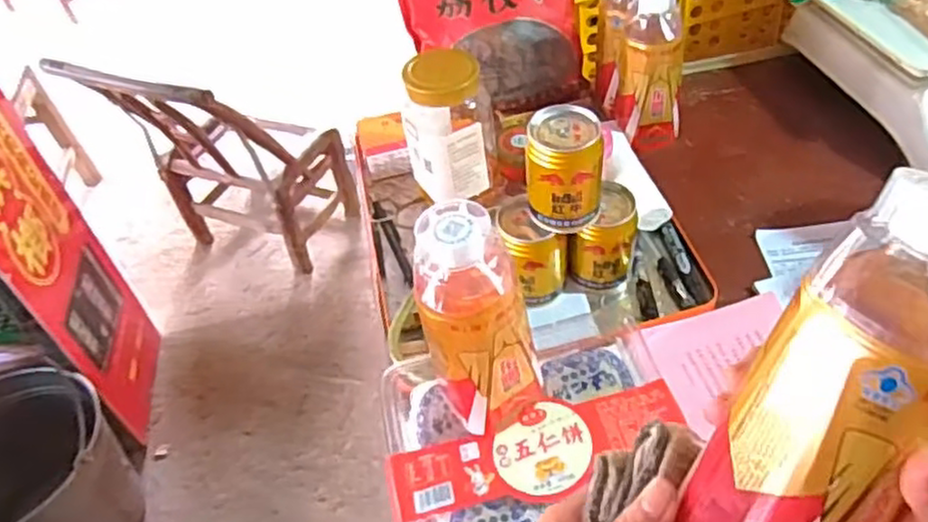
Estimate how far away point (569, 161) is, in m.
0.549
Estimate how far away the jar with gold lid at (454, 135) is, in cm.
68.3
